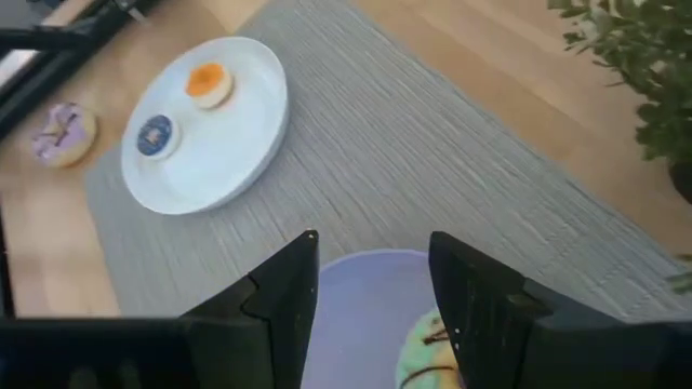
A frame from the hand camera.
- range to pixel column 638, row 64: 12 cm
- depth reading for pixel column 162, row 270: 33 cm
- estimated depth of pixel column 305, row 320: 9 cm
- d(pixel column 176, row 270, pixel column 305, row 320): 28 cm
